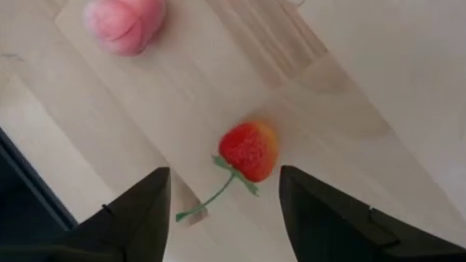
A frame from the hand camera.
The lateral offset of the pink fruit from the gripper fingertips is 38 mm left.
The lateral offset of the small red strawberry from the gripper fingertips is 13 mm right.
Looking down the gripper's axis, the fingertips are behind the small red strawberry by 28 mm.
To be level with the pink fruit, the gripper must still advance 39 mm.
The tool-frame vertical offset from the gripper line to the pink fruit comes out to 49 mm up.
